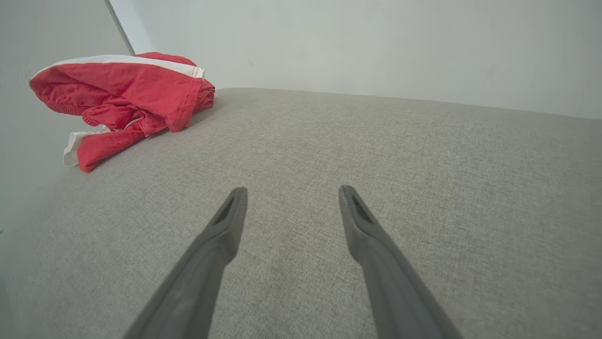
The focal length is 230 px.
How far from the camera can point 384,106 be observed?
0.308 metres

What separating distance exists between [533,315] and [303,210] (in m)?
0.144

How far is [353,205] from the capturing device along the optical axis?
0.096 m

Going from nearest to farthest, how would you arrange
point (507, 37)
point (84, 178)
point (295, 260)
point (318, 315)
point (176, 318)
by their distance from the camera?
point (176, 318)
point (318, 315)
point (295, 260)
point (84, 178)
point (507, 37)

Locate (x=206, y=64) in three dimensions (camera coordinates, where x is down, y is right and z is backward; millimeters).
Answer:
(-441, -342, -814)

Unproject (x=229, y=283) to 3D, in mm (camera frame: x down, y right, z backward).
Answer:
(65, -49, -154)

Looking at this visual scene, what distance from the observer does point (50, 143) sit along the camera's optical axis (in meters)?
0.765

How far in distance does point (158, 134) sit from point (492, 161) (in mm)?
439

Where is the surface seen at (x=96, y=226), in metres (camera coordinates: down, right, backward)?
(0.041, -0.217, -0.234)

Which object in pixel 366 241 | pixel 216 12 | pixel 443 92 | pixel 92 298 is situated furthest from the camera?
pixel 216 12

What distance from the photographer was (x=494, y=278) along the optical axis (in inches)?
4.76

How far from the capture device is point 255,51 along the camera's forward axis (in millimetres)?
672

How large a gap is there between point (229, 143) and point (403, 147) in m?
0.203

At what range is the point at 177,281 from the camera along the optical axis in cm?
6.4

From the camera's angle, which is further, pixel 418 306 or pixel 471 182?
pixel 471 182

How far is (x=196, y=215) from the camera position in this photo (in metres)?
0.207

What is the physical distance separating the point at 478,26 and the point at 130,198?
590mm

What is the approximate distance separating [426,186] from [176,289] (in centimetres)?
17.9

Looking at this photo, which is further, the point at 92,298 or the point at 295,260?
the point at 92,298

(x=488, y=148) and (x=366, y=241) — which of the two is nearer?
(x=366, y=241)

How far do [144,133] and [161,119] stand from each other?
0.033m

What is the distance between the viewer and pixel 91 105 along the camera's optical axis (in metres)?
0.363

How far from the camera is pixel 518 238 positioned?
134 mm
